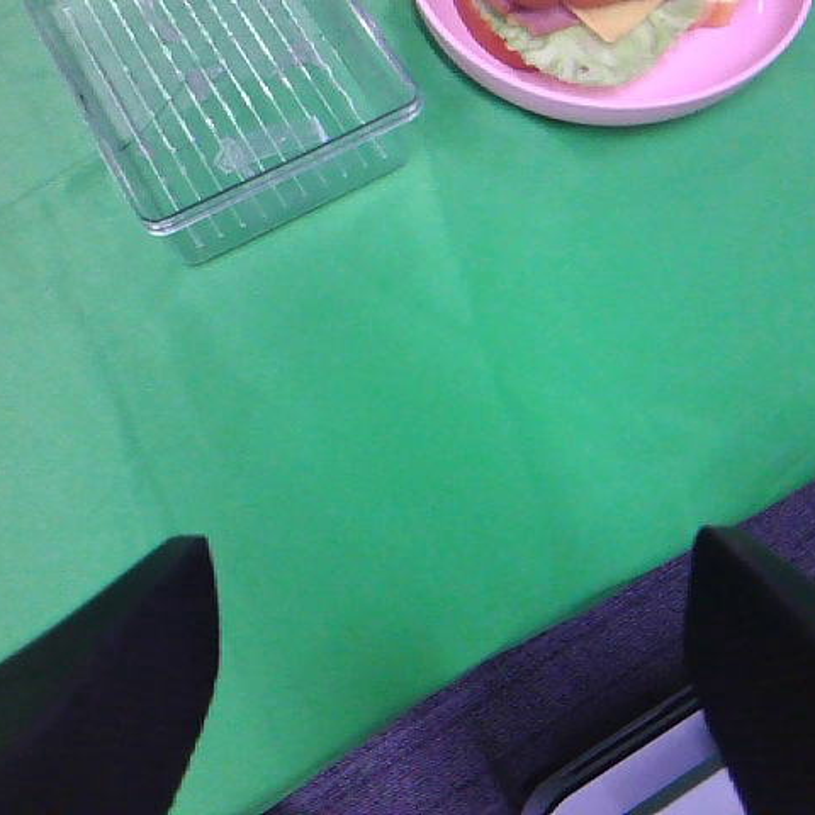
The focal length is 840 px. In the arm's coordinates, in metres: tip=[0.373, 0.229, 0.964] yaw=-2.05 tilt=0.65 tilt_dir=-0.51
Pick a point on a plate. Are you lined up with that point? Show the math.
Plate: at (712, 63)
Where the gripper would land, going straight down: (422, 609)
Error right in the picture: about 0.143 m
Error up in the picture: about 0.273 m
Picture right, in the arm's axes = (cos(yaw), sin(yaw)) = (cos(-2.05), sin(-2.05)) = (-0.461, -0.887)
Picture up, in the arm's axes = (-sin(yaw), cos(yaw)) = (0.887, -0.461)
Move = error right * picture right + error up * picture up = 0.143 * (-0.461, -0.887) + 0.273 * (0.887, -0.461) = (0.176, -0.253) m
New position = tip + move = (0.373, 0.229) + (0.176, -0.253) = (0.549, -0.024) m
Length of the move = sqrt(0.176^2 + (-0.253)^2) = 0.308 m
Lined up (within 0.02 m)? 0.308 >= 0.02, so no
